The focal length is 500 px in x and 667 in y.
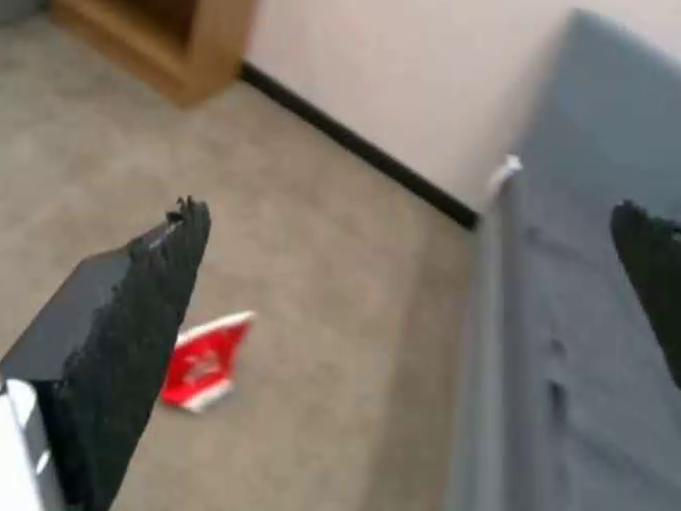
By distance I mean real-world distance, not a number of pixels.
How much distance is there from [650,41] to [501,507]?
1149mm

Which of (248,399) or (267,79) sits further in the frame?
(267,79)

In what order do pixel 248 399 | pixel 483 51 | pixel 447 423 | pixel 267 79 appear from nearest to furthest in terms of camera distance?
1. pixel 248 399
2. pixel 447 423
3. pixel 483 51
4. pixel 267 79

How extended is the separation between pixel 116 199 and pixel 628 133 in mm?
1172

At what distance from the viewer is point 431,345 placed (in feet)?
3.558

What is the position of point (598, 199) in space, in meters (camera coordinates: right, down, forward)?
(0.633, -0.104, 1.167)

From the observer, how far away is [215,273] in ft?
3.143

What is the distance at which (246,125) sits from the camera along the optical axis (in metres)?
1.397

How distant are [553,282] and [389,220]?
691 millimetres

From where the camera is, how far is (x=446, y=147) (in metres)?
1.482

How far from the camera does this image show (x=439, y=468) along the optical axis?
2.853 feet

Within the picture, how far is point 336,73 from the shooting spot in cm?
150.3

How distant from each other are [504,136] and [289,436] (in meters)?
0.972

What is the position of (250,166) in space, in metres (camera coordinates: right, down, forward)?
(-0.223, -0.171, 1.264)

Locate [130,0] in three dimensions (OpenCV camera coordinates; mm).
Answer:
(-606, -558, 1447)

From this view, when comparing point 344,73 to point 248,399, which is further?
point 344,73

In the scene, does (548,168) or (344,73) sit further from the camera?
(344,73)

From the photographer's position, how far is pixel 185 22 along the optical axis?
1490 millimetres

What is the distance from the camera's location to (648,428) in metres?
0.561

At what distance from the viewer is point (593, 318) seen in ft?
2.280

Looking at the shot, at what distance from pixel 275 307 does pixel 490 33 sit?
0.849 metres

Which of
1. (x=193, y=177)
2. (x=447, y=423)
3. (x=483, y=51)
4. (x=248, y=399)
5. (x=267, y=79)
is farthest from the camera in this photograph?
(x=267, y=79)

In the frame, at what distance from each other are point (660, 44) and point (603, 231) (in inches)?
20.97
